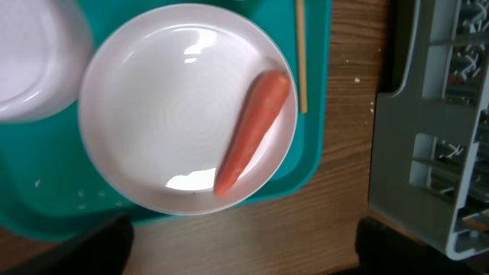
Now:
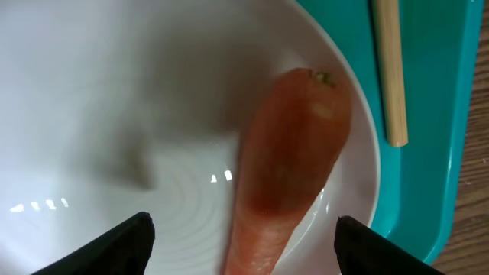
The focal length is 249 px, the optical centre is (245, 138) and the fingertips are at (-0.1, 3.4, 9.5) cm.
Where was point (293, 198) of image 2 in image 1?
[268, 112]
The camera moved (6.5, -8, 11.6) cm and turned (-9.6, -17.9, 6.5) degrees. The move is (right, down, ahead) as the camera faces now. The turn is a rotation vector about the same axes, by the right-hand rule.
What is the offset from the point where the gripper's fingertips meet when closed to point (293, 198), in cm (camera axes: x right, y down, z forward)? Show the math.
In image 1: (268, 112)
Lens distortion: small
Corrected for the turn = (268, 112) rotated by (9.6, 17.9, -6.5) degrees = (348, 57)
Disparity in y = 57 - 198 = -141 px
Pixels from centre = 57 - 138 = -81 px
Depth = (focal length × move down - pixels from centre × move ahead) / disparity = (249 × (-8) - (-81) × 11.6) / (-141) = (-1992 - (-939.6)) / (-141) = -1052.4 / (-141) = 7.5 cm
Right of the camera = (x - centre x) × depth / focal length = (293 - 245) × 7.5 / 249 = 1.4 cm
Down from the camera = (y - centre y) × depth / focal length = (198 - 138) × 7.5 / 249 = 1.8 cm
From the fingertips = (right, down, depth) - fingertips = (1.4, 1.8, 7.5) - (-0.1, 3.4, 9.5) = (1.5, -1.6, -2.0) cm
Would the fingertips close on that exact spot? no
